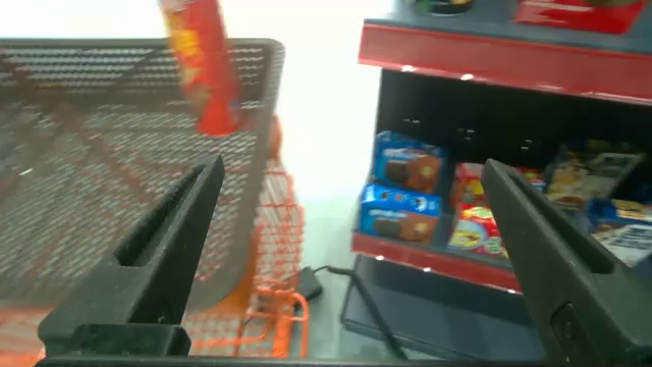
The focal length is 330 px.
Input: For the point at (x=185, y=111) and the point at (x=54, y=225), whose distance to the camera is larger? Tell me briefly.
Output: It's the point at (x=185, y=111).
Input: Which has the lower depth value, the point at (x=254, y=202) or the point at (x=145, y=154)? Tell me briefly.
Output: That's the point at (x=254, y=202).
Input: What's the length of the vector from the point at (x=254, y=202) to the point at (x=145, y=154)? Tell me briefly.
Output: The distance is about 223 millimetres.
Input: How much distance separates the camera from the point at (x=219, y=149)? Tell me briefly.
Output: It's roughly 412 millimetres from the lens.
Input: distance camera the point at (x=118, y=208)
Tell me briefly.
Output: Roughly 359 millimetres from the viewpoint.
Input: How far back from the lens is the point at (x=95, y=215)? Tell me briefly.
Output: That's 353 millimetres.
Input: How far do you reckon the point at (x=219, y=149) is from the point at (x=185, y=111)? Tell me briefly.
Output: Best guess: 99 millimetres.
Input: Give the 3D distance separating the point at (x=118, y=208) and the point at (x=95, y=215). Tell me briefly.
Output: 24 millimetres
